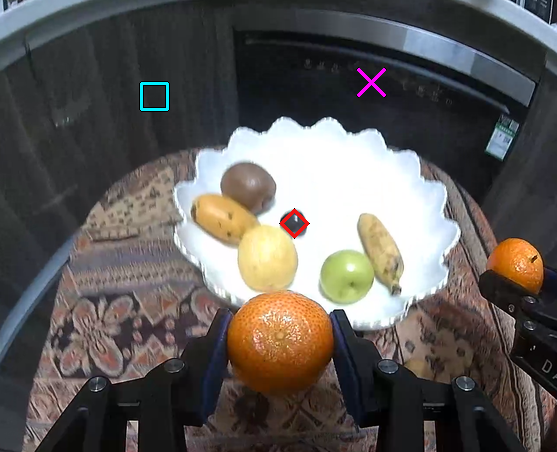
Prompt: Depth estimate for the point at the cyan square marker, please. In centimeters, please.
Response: 42.5 centimeters

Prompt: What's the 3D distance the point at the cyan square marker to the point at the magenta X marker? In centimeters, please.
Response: 39.9 centimeters

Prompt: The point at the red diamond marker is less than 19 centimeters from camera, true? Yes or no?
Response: No

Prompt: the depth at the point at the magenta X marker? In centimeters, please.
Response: 42.3 centimeters

